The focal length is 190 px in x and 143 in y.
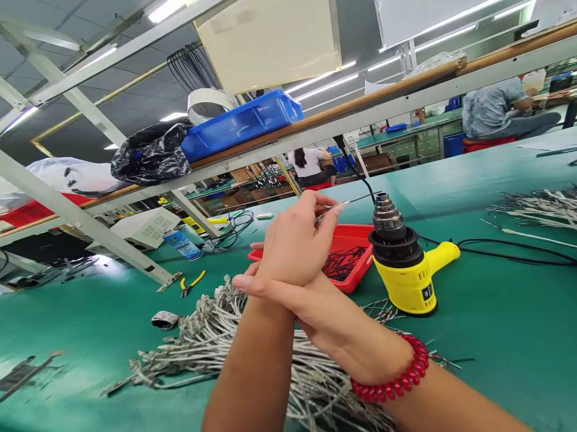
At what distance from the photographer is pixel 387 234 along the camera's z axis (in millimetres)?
245

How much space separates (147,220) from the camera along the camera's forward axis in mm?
1413

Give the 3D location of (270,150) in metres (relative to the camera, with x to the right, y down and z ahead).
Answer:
(-0.034, -0.173, 0.390)

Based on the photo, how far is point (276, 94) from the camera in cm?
31.9

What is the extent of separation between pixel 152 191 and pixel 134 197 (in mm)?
74

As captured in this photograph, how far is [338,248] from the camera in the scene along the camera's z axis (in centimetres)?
58.5

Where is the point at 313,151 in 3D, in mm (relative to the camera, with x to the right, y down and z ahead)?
(366, -1209, 2686)

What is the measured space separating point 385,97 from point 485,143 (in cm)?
283.3

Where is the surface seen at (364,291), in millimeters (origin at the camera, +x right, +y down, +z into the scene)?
(168, 220, 414)

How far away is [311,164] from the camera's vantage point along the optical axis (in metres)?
2.657

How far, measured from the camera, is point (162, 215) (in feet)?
5.048

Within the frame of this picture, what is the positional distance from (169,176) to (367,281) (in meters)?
0.489

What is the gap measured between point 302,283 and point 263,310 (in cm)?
4.3

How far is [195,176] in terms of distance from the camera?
0.472m

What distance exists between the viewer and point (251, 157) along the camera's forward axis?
40.9 centimetres

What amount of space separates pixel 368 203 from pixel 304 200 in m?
1.476

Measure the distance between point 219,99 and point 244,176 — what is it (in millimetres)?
3521

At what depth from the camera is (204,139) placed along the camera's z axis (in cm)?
38.6
